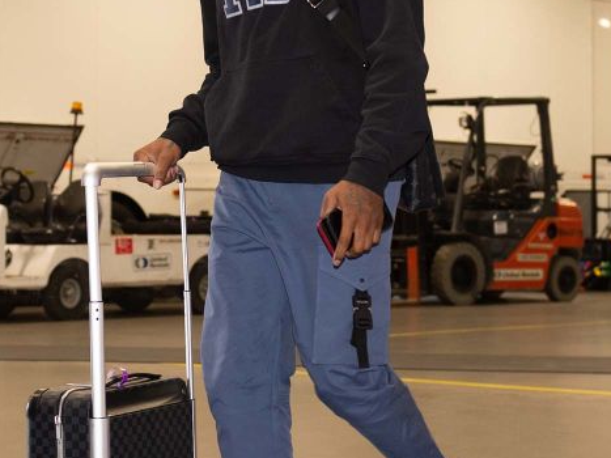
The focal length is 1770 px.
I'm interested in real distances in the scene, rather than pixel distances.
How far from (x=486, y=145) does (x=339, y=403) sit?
52.6 ft

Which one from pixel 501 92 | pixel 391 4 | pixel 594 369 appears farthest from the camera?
pixel 501 92

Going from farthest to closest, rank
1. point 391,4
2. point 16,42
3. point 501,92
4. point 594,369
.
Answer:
point 501,92
point 16,42
point 594,369
point 391,4

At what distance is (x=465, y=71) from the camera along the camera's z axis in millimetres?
20612

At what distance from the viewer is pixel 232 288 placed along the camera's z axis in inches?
154

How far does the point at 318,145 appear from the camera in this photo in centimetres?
386

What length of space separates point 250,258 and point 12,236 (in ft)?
38.8

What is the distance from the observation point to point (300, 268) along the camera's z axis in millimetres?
3871

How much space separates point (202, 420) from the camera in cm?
840

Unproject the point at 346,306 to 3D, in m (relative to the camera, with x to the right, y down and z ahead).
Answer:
(0.09, 0.17, 3.80)

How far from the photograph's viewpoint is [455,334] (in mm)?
14069

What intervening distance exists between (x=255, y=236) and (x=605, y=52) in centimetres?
1918

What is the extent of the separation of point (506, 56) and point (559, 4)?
129 cm

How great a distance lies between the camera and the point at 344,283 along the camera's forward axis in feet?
12.4

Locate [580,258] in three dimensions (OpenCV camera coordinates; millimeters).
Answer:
(3108, 332, 19975)

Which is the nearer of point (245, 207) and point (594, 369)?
point (245, 207)

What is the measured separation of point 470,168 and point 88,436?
15499mm

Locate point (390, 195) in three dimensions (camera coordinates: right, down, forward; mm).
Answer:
(192, -75, 3987)

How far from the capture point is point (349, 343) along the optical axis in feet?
12.5

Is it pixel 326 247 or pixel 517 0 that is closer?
pixel 326 247

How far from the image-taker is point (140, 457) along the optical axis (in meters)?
3.99

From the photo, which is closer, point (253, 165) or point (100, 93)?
point (253, 165)

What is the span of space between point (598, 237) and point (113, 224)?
8.72 meters
